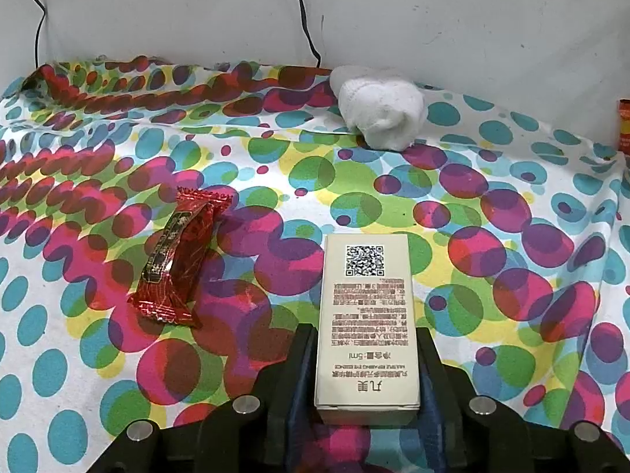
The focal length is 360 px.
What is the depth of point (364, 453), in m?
0.104
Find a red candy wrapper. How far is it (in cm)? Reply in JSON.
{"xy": [169, 275], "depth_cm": 12.5}
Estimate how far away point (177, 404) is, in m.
0.111
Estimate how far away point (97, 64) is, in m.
0.285
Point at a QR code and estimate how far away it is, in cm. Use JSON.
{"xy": [362, 260], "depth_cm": 11.8}
